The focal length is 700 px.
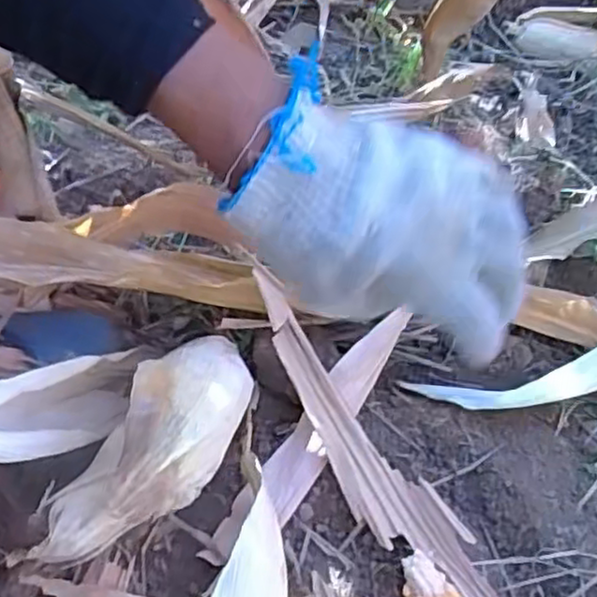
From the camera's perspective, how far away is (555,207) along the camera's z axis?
75.2 centimetres

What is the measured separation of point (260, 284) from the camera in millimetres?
524

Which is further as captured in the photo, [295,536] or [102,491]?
[295,536]

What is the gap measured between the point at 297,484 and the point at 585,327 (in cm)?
33.0

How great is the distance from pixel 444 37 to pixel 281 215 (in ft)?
1.450

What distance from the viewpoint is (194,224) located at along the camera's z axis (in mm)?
629

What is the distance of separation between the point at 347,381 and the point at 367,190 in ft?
0.838

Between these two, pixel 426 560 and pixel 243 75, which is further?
pixel 426 560

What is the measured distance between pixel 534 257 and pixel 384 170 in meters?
0.424

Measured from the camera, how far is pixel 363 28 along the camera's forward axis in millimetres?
959

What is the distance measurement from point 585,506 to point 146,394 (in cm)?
34.3

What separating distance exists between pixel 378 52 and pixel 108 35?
2.468 ft

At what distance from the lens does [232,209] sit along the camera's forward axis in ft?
1.004

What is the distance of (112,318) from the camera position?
1.929 ft

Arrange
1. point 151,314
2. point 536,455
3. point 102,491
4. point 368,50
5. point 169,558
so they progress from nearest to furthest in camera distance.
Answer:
1. point 102,491
2. point 169,558
3. point 536,455
4. point 151,314
5. point 368,50

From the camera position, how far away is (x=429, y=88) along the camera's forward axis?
0.526 meters

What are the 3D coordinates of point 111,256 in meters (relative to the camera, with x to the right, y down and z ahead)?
(-0.146, -0.033, 0.550)

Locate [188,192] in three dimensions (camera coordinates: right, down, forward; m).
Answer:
(-0.093, -0.090, 0.598)

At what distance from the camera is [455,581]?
1.510 feet

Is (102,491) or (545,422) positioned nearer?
(102,491)

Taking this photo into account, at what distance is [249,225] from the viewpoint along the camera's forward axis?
30.8cm

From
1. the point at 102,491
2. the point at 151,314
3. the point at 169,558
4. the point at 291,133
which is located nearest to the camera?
the point at 291,133

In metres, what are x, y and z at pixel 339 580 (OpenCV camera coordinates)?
(0.029, 0.195, 0.483)
